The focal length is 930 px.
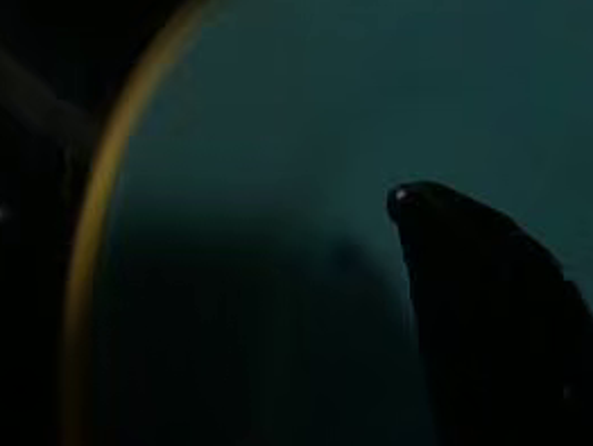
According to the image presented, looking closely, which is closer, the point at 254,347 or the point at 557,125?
the point at 254,347

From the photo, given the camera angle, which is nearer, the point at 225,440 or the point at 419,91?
the point at 225,440

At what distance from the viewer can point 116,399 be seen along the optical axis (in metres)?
0.11

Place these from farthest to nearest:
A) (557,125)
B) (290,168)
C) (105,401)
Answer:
(557,125), (290,168), (105,401)

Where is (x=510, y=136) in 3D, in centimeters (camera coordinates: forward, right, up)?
(17.1, 3.7, 1.6)

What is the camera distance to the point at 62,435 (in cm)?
9.9

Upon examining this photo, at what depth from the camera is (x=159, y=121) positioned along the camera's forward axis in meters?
0.13

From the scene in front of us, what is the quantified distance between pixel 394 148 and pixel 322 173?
1.7cm

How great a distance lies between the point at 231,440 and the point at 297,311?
0.02m

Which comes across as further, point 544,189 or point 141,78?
point 544,189

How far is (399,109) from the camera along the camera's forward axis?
0.16 metres

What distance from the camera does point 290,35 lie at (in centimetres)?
14.8

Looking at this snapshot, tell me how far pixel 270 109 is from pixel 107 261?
0.134ft

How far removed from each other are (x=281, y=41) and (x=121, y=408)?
67 mm

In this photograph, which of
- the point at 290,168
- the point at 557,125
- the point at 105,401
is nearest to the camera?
the point at 105,401

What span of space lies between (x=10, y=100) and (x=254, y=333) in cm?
6.8

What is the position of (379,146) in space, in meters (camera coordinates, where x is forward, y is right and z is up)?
(0.152, 0.013, 0.013)

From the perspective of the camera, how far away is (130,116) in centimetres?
12.4

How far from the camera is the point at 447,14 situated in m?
0.17

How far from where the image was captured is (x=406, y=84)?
160mm

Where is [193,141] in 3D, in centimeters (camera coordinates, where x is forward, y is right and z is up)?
(12.9, -1.5, 1.2)

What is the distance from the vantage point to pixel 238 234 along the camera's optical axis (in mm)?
128

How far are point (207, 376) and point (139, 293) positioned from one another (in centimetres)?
1.3
